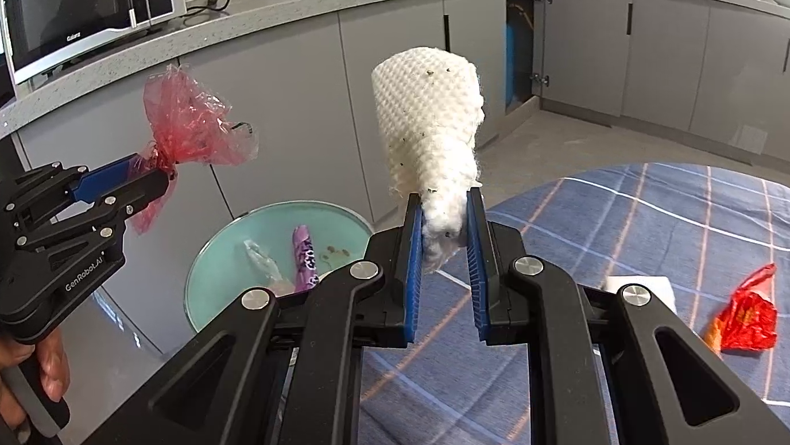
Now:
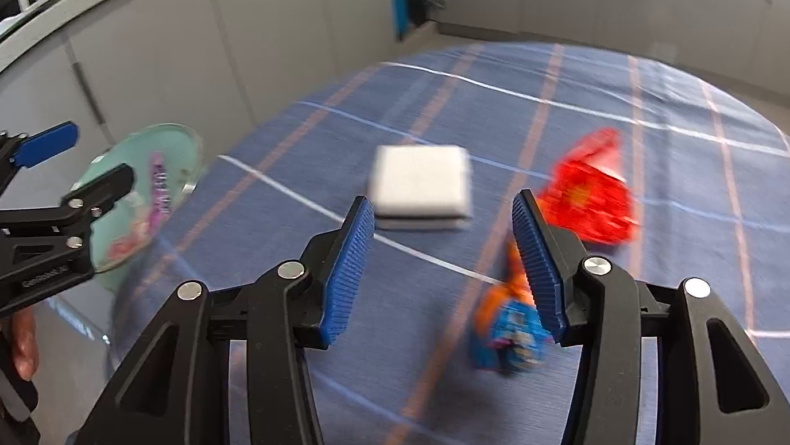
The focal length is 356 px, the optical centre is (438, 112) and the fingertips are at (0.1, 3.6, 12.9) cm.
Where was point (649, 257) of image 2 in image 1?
[778, 358]
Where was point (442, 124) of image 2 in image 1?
[631, 247]
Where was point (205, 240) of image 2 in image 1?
[431, 358]
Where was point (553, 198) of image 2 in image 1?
[730, 319]
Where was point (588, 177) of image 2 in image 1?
[753, 302]
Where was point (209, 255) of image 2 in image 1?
[438, 374]
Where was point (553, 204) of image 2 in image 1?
[729, 323]
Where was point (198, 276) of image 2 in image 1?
[431, 393]
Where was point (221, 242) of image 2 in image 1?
[450, 361]
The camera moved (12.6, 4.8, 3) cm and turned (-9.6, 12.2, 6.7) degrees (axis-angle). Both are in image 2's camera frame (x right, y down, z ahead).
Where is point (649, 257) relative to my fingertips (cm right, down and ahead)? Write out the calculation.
In image 1: (778, 358)
Lens distortion: too large to triangulate
Estimated depth ~ 17.9 cm
Right of the camera ~ 13.1 cm
Down from the camera ~ 9.0 cm
Offset = (right, down, depth) - fingertips = (13.1, 9.0, 17.9) - (0.1, 3.6, 12.9) = (13.0, 5.4, 5.0) cm
Between the fingers? no
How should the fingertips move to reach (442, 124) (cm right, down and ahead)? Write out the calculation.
In image 1: (631, 247)
Lens distortion: too large to triangulate
Estimated depth ~ 29.8 cm
Right of the camera = (x - centre x) * depth / focal length = (442 - 438) * 29.8 / 356 = 0.3 cm
Down from the camera = (y - centre y) * depth / focal length = (124 - 112) * 29.8 / 356 = 1.0 cm
Offset = (right, down, depth) - fingertips = (0.3, 1.0, 29.8) - (0.1, 3.6, 12.9) = (0.2, -2.6, 16.9) cm
Between the fingers? no
